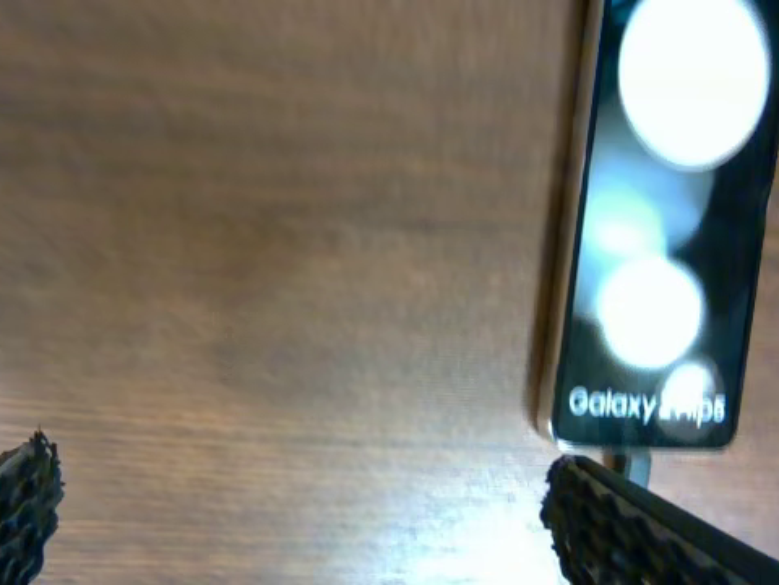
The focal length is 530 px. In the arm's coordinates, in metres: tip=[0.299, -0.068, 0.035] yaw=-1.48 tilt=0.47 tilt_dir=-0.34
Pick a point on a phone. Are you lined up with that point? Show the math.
Phone: pixel (682, 86)
Spot straight below the gripper: (271, 411)
Offset right in the picture: about 0.124 m
Offset up in the picture: about 0.096 m
Picture right, in the arm's axes = (cos(yaw), sin(yaw)) = (cos(-1.48), sin(-1.48)) = (0.091, -0.996)
Picture up, in the arm's axes = (-sin(yaw), cos(yaw)) = (0.996, 0.091)
Move = offset right * picture right + offset up * picture up = 0.124 * (0.091, -0.996) + 0.096 * (0.996, 0.091) = (0.107, -0.115) m
New position = tip + move = (0.299, -0.068) + (0.107, -0.115) = (0.406, -0.183) m
Length of the move = sqrt(0.107^2 + (-0.115)^2) = 0.157 m
Lined up (within 0.02 m)? 0.157 >= 0.02, so no
